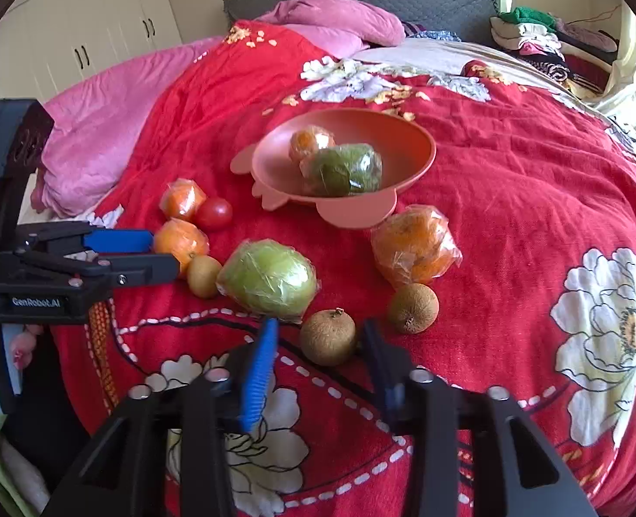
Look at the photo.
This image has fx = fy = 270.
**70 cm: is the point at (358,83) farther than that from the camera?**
no

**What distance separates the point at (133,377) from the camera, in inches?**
It's about 4.8 in away.

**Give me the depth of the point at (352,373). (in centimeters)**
The depth is 11.1 cm.

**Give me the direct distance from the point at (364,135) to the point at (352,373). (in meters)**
Somewhere around 0.204 m.

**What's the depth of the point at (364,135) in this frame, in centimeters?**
Estimated at 22.7 cm.

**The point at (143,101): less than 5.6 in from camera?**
no

